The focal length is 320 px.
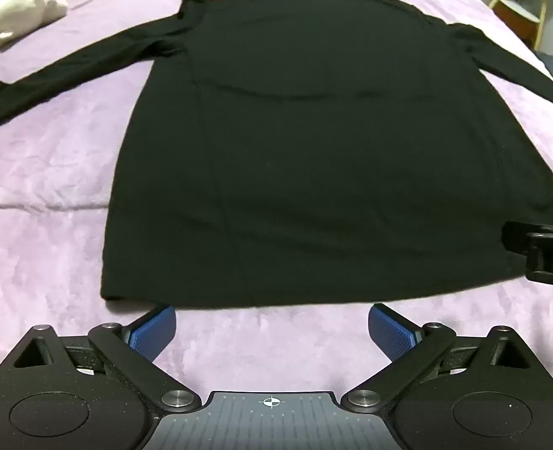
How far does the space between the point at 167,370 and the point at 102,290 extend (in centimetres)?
7.7

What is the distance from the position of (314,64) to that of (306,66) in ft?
0.037

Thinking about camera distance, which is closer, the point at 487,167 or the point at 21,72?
the point at 487,167

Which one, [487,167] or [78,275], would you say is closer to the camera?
[78,275]

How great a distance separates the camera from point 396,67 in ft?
1.099

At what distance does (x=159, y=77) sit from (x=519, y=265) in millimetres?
434

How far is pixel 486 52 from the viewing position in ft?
1.241

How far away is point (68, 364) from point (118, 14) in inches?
25.45

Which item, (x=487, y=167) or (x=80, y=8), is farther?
(x=80, y=8)

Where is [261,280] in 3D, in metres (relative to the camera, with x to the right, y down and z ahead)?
(-0.011, 0.040, 0.228)

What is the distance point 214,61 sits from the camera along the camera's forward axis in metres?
0.334

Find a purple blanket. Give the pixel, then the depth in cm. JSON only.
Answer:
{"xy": [37, 247], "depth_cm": 23.8}

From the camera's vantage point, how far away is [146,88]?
0.314m

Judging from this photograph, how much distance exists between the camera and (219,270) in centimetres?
22.9

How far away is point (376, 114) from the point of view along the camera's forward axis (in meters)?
0.295

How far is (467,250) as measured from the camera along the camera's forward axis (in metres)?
0.237

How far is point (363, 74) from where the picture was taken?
0.324 m

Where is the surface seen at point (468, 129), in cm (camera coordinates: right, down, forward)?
(21.0, -10.5, 28.7)
